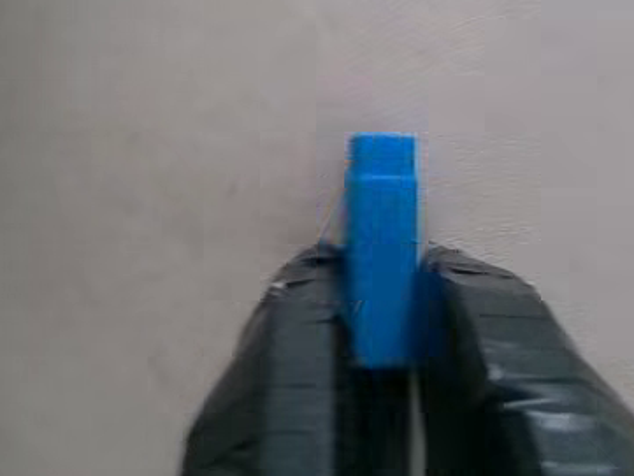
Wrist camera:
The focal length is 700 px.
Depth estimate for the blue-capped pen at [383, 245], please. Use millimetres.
92 mm
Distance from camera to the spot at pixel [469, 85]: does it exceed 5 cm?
yes
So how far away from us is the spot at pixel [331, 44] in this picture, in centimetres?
10.7 cm
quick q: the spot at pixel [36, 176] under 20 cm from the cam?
yes
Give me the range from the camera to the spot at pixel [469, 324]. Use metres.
0.072 m
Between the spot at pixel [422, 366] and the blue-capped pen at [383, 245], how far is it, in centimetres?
1.6 cm
